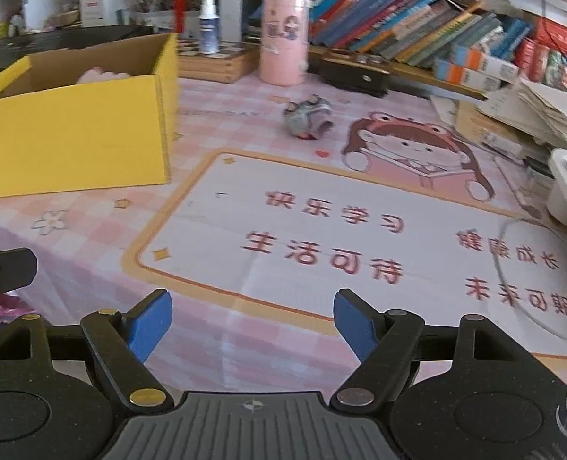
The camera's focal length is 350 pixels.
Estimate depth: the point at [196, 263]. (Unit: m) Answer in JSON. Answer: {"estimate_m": 0.273}
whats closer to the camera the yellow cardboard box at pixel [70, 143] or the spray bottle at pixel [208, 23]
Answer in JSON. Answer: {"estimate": "yellow cardboard box"}
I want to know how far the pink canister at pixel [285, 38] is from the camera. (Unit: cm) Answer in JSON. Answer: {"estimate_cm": 53.2}
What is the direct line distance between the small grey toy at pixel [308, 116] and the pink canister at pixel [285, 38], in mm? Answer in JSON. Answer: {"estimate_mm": 218}
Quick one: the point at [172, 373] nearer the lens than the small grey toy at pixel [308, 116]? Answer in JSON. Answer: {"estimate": true}
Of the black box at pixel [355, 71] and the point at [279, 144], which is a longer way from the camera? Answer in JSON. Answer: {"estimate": "black box at pixel [355, 71]"}
